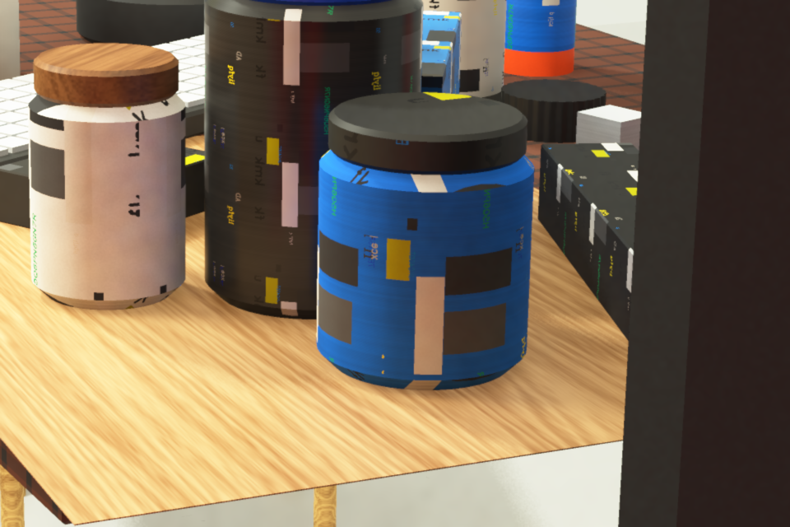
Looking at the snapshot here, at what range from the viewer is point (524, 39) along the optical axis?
141.8 cm

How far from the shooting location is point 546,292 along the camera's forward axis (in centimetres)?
100.3

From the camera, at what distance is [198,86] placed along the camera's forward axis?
129.3 centimetres

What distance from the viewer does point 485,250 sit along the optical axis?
0.866 meters

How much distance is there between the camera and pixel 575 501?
326.2 cm

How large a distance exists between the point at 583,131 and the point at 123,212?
303 mm

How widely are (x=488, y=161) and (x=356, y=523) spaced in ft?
7.692

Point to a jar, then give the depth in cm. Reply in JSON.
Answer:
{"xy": [425, 240], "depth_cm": 85.8}

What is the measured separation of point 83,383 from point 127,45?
0.560 feet

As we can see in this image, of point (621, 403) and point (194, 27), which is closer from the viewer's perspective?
point (621, 403)

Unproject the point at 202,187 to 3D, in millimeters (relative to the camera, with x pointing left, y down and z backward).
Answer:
(91, -36, -1106)

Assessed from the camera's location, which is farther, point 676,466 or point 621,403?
point 621,403

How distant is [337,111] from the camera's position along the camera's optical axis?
2.903ft

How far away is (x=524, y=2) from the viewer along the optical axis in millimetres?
1412

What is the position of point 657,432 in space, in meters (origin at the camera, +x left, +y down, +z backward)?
(-0.054, 0.034, -0.479)

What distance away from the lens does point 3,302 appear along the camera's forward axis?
97.1 centimetres

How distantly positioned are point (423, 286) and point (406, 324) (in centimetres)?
1.6

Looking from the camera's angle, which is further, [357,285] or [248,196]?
[248,196]
